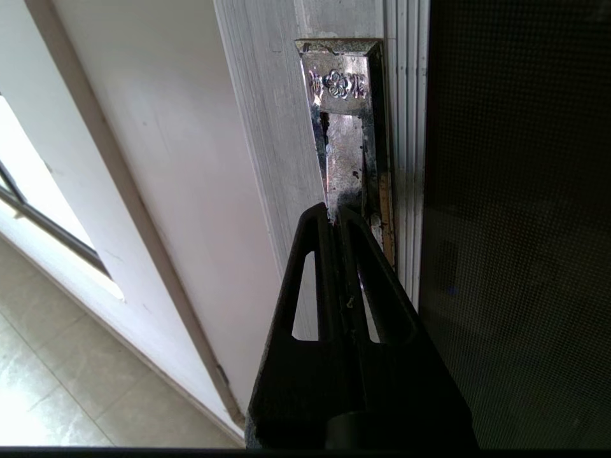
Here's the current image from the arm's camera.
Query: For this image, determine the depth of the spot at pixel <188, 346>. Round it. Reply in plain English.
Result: Looking through the camera, the spot at pixel <188, 346> is about 1.2 m away.
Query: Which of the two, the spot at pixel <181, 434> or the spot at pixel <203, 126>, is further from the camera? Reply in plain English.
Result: In this photo, of the spot at pixel <181, 434> and the spot at pixel <203, 126>, the more distant one is the spot at pixel <181, 434>.
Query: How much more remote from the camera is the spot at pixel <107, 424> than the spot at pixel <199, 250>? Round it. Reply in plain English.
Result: How much farther the spot at pixel <107, 424> is than the spot at pixel <199, 250> from the camera: 0.8 m.
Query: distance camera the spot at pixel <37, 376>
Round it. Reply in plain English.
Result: The spot at pixel <37, 376> lies at roughly 1.8 m from the camera.
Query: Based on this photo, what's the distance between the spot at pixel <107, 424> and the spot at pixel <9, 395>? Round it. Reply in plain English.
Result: The estimated distance from the spot at pixel <9, 395> to the spot at pixel <107, 424> is 0.6 m.
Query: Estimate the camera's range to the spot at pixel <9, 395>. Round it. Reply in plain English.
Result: In this image, the depth of the spot at pixel <9, 395> is roughly 1.8 m.
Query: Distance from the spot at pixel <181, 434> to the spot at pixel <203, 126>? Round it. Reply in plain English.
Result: The spot at pixel <203, 126> and the spot at pixel <181, 434> are 1.4 m apart.
